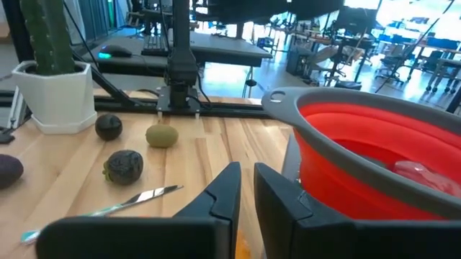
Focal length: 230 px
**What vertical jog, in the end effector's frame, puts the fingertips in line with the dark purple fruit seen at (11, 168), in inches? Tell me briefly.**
Move 5.0 inches down.

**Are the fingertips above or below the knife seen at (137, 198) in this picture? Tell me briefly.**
The fingertips appear above the knife seen at (137, 198) in the picture.

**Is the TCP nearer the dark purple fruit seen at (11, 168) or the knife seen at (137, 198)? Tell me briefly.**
The knife sits closer.

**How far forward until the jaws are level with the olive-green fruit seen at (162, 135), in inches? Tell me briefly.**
The olive-green fruit seen at (162, 135) is 15.3 inches ahead.

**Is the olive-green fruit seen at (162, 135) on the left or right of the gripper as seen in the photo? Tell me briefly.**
The answer is left.

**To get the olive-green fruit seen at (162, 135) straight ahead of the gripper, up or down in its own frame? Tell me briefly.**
Move down.

